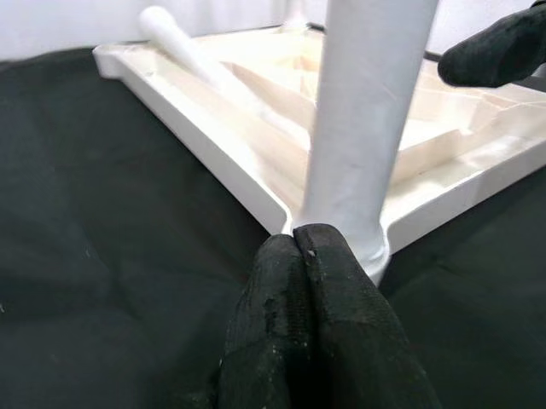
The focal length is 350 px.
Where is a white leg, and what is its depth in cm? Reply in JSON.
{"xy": [376, 37], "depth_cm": 10.3}
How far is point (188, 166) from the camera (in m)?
0.27
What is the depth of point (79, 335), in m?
0.16
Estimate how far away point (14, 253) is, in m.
0.20
